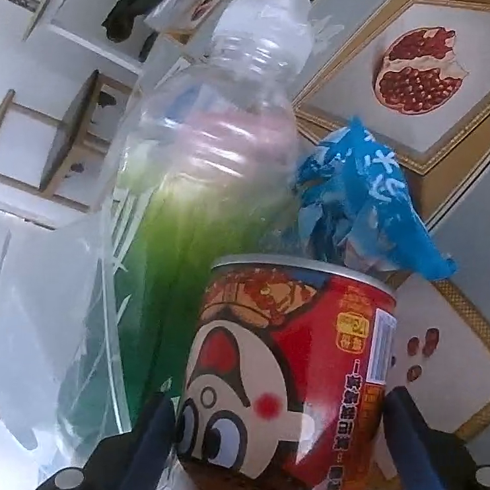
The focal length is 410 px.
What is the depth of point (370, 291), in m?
0.106
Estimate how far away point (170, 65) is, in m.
0.427
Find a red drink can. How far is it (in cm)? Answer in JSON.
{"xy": [289, 356], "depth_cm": 9.8}
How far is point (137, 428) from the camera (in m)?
0.095
